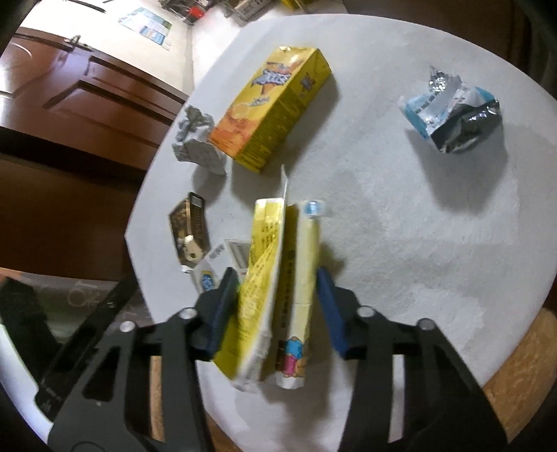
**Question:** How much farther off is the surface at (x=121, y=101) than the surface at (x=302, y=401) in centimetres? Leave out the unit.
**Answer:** 39.8

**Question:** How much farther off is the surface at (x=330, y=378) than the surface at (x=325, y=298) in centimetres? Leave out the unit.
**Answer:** 3.7

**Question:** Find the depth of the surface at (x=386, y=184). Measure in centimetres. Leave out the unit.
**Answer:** 14.0

